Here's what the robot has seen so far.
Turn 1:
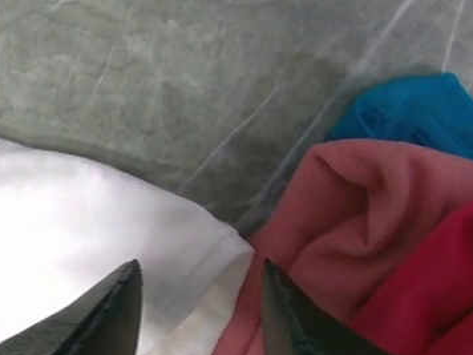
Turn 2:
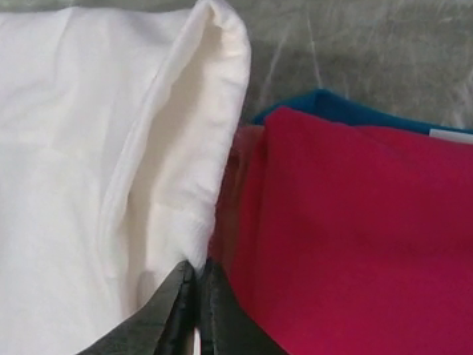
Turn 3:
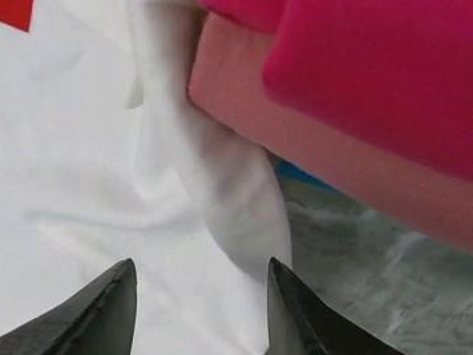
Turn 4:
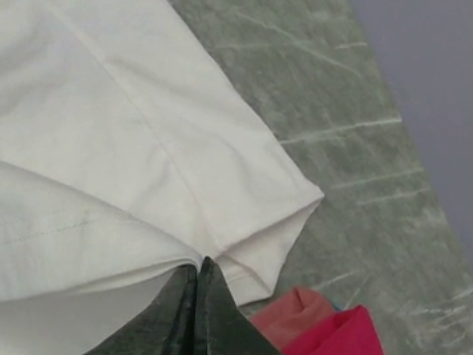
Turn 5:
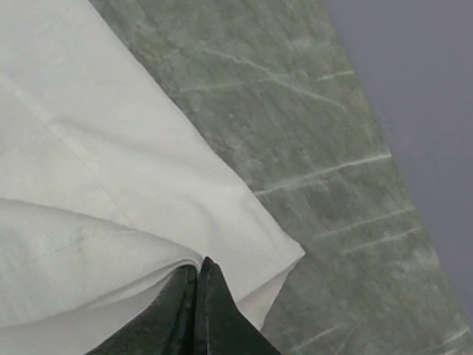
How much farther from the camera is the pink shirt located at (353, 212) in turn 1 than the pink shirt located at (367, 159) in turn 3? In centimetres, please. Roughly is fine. 3
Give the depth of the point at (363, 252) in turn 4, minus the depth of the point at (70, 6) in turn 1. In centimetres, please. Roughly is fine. 28
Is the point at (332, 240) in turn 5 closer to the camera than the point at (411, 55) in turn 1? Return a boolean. false
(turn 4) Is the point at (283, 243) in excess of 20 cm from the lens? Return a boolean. true
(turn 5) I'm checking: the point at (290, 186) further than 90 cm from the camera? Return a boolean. false
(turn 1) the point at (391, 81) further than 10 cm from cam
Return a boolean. true
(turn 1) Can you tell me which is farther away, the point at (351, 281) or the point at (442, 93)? point at (442, 93)
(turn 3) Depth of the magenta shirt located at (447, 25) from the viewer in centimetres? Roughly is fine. 8
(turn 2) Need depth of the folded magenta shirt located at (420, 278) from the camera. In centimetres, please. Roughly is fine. 21
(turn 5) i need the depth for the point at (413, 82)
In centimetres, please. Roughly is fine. 35
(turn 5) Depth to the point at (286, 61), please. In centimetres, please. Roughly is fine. 37
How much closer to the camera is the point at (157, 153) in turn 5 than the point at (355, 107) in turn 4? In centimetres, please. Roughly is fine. 10
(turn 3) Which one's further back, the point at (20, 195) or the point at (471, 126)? point at (20, 195)
